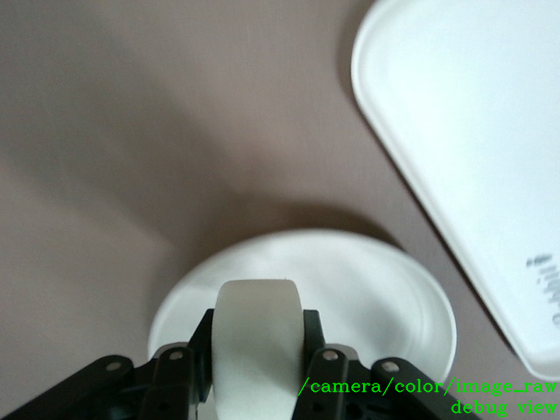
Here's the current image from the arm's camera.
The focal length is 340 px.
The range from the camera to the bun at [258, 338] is 12.2 cm.
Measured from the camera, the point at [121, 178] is 19.2 cm away.
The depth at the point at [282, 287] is 14.2 cm.
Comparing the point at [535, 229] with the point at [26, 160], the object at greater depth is the point at [535, 229].
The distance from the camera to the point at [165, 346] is 12.8 cm.
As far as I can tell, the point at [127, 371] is 10.7 cm from the camera.
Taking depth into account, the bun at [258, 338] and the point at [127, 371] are 4.4 cm apart.
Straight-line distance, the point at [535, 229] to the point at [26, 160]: 31.0 cm.
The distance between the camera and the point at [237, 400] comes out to 12.2 cm.
